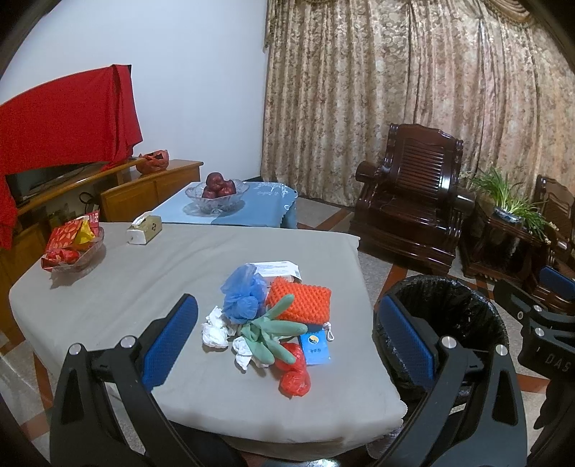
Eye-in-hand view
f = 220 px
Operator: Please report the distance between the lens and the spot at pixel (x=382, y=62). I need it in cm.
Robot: Around 150.5 cm.
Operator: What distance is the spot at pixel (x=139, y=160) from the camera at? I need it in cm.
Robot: 114.6 cm from the camera.
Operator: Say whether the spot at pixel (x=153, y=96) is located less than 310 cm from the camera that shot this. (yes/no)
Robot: yes
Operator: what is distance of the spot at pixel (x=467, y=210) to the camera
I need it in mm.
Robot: The spot at pixel (x=467, y=210) sits about 1008 mm away.
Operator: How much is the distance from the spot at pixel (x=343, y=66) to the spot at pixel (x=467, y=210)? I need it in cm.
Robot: My estimate is 186.4 cm.
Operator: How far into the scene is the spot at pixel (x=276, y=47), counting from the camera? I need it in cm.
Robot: It's roughly 200.9 cm from the lens.
